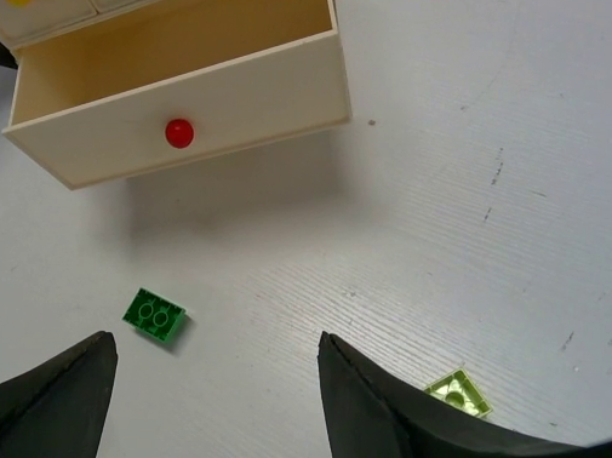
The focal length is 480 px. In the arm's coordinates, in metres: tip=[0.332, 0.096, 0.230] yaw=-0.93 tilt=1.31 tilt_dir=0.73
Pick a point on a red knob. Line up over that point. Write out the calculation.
Red knob: at (181, 132)
Spot straight below the gripper: (320, 429)
Offset right in the image ≈ -0.061 m
Offset up in the image ≈ 0.175 m
Image right, in the arm's axes = (cos(yaw), sin(yaw)) = (cos(-0.93), sin(-0.93)) = (0.598, -0.802)
Image up, in the arm's axes = (-sin(yaw), cos(yaw)) = (0.802, 0.598)
Move = offset right * image right + offset up * image up = -0.061 * (0.598, -0.802) + 0.175 * (0.802, 0.598) = (0.104, 0.154) m
New position = tip + move = (0.332, 0.096) + (0.104, 0.154) = (0.436, 0.250) m
Distance to move = sqrt(0.104^2 + 0.154^2) = 0.186 m
Lined up before moving (within 0.02 m)? 0.186 >= 0.02, so no
